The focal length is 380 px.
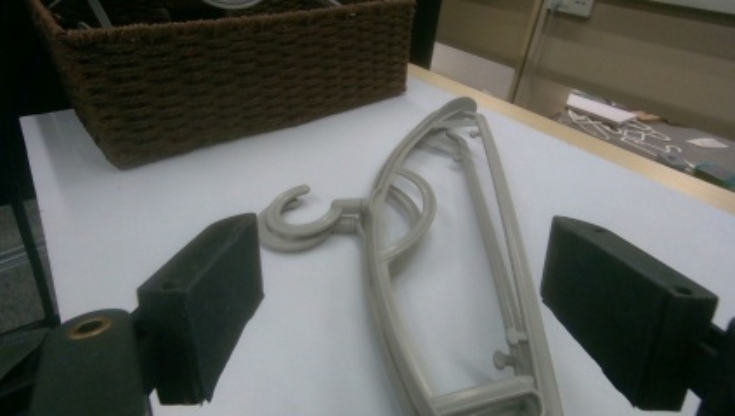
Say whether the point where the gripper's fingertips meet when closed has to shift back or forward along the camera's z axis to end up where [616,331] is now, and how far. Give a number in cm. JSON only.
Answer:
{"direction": "back", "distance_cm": 3.7}

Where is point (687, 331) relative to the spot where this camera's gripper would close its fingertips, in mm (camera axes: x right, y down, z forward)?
(46, 15, -48)

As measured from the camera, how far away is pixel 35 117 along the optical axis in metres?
0.42

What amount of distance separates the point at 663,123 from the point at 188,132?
2.64 metres

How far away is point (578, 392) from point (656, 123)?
2.57 metres

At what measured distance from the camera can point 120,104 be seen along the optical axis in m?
0.33

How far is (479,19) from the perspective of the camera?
1.81 m

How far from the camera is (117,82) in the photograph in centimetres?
31.8

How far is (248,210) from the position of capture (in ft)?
1.05

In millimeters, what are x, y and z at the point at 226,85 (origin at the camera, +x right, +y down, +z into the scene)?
(-140, -122, 376)

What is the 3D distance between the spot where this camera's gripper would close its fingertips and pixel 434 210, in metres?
0.20

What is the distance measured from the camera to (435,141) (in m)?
0.42

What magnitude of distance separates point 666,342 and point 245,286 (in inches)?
3.31

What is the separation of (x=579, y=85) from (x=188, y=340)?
186.0 centimetres

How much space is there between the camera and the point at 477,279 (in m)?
0.27

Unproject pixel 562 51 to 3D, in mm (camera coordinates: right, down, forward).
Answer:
(825, -662, 1580)

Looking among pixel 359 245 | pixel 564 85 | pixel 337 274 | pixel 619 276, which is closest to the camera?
pixel 619 276

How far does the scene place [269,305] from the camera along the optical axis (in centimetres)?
24.6

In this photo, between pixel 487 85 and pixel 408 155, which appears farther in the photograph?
pixel 487 85

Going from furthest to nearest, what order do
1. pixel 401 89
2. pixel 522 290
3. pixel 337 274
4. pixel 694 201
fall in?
pixel 401 89 > pixel 694 201 > pixel 337 274 > pixel 522 290

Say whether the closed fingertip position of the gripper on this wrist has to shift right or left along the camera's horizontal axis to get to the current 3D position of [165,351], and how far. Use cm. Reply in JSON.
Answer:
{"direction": "left", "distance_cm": 4.5}

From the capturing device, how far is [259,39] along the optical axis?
37.3cm

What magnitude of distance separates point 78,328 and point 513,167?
0.40 metres

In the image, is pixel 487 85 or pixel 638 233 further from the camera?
pixel 487 85

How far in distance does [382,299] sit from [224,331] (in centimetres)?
16.9

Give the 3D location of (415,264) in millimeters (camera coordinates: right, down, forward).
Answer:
(36, 42, 281)

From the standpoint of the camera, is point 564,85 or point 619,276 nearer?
point 619,276
